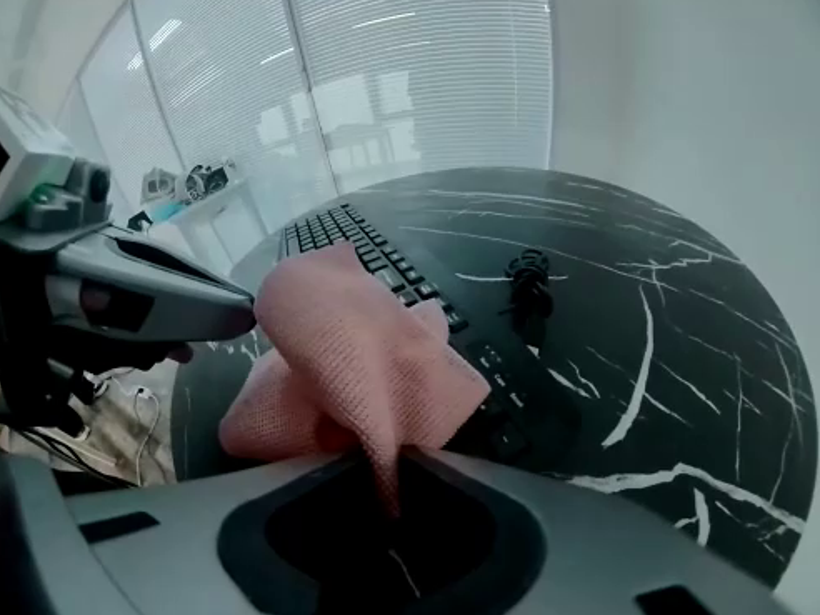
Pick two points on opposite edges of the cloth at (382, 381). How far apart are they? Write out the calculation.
True size ~ 10.1 cm
Edge pixels: (272, 342), (471, 414)
Size in the image = sqrt((471 - 272)**2 + (414 - 342)**2) = 212 px
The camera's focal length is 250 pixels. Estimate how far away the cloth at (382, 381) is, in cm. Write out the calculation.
Distance from the camera = focal length * true size / size in the image = 250 * 10.1 / 212 = 11.9 cm
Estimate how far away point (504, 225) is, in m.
0.301
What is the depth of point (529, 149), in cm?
92.2
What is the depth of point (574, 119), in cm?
74.2
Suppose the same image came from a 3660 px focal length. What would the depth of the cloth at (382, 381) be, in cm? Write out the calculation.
Distance from the camera = focal length * true size / size in the image = 3660 * 10.1 / 212 = 174.4 cm
